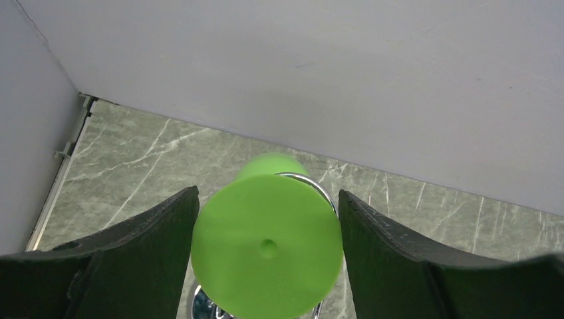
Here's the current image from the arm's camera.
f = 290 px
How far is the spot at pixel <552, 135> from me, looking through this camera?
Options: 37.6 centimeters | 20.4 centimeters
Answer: 37.6 centimeters
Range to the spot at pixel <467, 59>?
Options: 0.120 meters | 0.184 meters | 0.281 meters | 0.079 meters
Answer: 0.281 meters
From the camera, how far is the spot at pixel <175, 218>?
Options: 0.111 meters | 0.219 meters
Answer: 0.111 meters
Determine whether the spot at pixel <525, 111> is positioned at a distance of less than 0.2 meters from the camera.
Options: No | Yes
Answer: No
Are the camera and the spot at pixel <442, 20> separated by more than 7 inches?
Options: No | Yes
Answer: Yes
